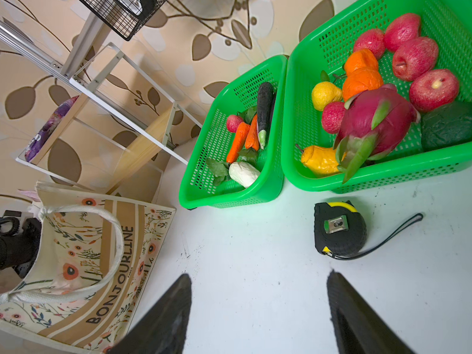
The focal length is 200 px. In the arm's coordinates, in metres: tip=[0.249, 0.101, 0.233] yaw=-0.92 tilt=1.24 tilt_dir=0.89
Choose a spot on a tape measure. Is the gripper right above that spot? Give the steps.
Tape measure: pixel (339, 238)
Where the gripper would land: (367, 321)
Gap right in the image ≈ 0.000 m
Gap up in the image ≈ 0.084 m
Image right, in the arm's axes = (cos(yaw), sin(yaw)) = (cos(-0.92), sin(-0.92)) = (0.606, -0.796)
Image up, in the arm's axes = (-sin(yaw), cos(yaw)) = (0.796, 0.606)
Move = gap right × image right + gap up × image up = 0.000 × (0.606, -0.796) + 0.084 × (0.796, 0.606) = (0.067, 0.051) m
Target = tip + move = (0.249, 0.101) + (0.067, 0.051) = (0.316, 0.152) m
Distance to move = √(0.067² + 0.051²) = 0.084 m
Lined up (within 0.02 m)? 0.084 ≥ 0.02, so no
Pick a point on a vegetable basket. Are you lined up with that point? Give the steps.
Vegetable basket: pixel (232, 198)
Where the gripper would land: (367, 321)
Gap right in the image ≈ -0.144 m
Gap up in the image ≈ 0.166 m
Image right, in the arm's axes = (cos(yaw), sin(yaw)) = (cos(-0.92), sin(-0.92)) = (0.606, -0.796)
Image up, in the arm's axes = (-sin(yaw), cos(yaw)) = (0.796, 0.606)
Move = gap right × image right + gap up × image up = -0.144 × (0.606, -0.796) + 0.166 × (0.796, 0.606) = (0.045, 0.215) m
Target = tip + move = (0.249, 0.101) + (0.045, 0.215) = (0.294, 0.316) m
Distance to move = √(0.045² + 0.215²) = 0.220 m
Lined up (within 0.02 m)? 0.220 ≥ 0.02, so no
